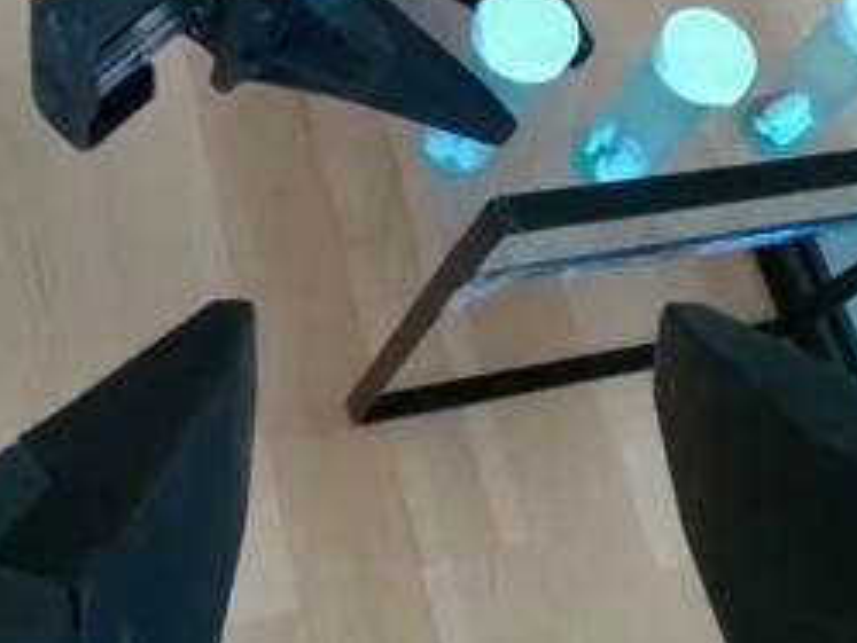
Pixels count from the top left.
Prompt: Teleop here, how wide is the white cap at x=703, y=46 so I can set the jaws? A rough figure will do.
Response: 27 mm, roughly.

